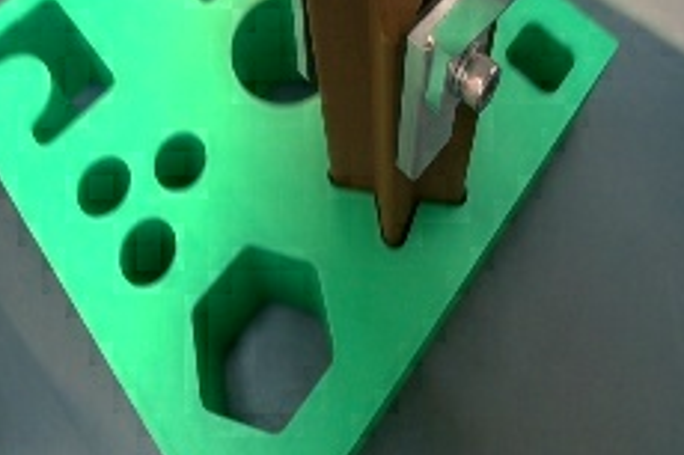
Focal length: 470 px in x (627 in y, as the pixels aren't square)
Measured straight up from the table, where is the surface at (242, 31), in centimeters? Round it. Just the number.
4
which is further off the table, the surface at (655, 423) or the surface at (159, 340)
surface at (159, 340)
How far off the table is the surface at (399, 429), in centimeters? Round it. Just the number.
0
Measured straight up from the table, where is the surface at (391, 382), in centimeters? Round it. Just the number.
5
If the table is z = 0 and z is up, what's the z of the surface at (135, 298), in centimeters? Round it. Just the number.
5
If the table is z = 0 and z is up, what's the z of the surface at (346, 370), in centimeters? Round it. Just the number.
5
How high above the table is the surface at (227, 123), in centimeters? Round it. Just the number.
5
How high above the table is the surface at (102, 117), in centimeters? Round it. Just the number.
5
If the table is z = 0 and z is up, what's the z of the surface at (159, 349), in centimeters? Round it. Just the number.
5
